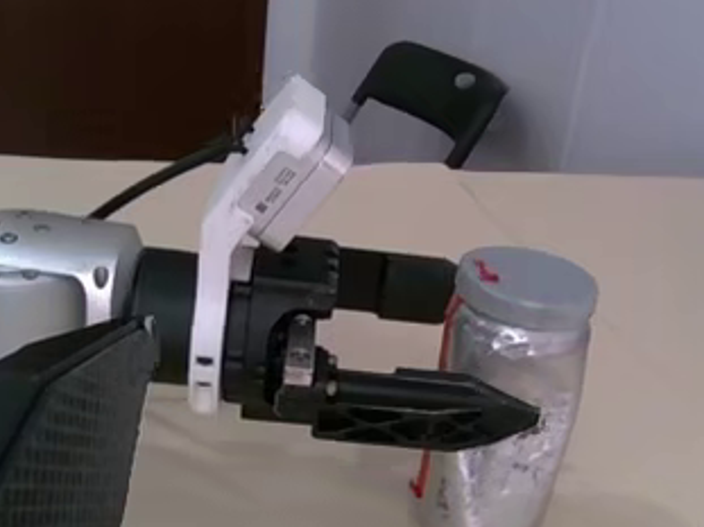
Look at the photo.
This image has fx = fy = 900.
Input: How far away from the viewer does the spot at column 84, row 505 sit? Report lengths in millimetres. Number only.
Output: 80
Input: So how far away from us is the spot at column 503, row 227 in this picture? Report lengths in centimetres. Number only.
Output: 68.0
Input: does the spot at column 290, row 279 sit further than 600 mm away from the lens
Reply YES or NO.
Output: NO
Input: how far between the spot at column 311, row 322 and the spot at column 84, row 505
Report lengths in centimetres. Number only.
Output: 20.9
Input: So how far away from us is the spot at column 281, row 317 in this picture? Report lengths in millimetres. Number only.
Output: 285
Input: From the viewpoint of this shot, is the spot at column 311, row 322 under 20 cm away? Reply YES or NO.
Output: NO
